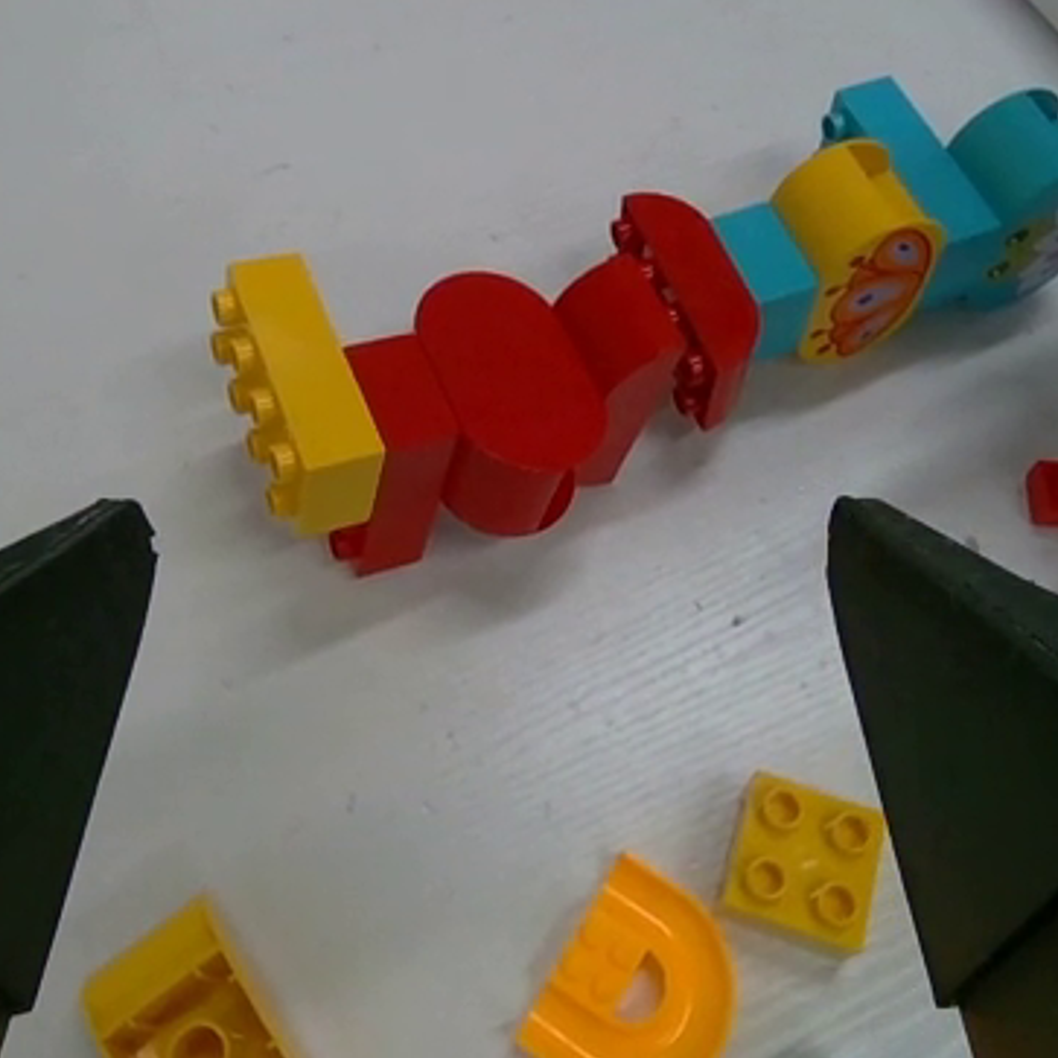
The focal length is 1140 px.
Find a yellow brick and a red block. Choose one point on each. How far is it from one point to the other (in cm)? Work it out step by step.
Yellow brick: at (292, 380), depth: about 26.5 cm
Red block: at (415, 424), depth: about 26.6 cm
Gap across the image: about 3.0 cm
Depth gap = 26.6 - 26.5 = 0.1 cm
Total distance = sqrt(gap across the image^2 + depth gap^2) = sqrt(3.0^2 + 0.1^2) = 3.0 cm
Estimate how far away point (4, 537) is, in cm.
32.0
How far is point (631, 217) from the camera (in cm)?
31.9
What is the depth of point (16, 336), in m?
0.356
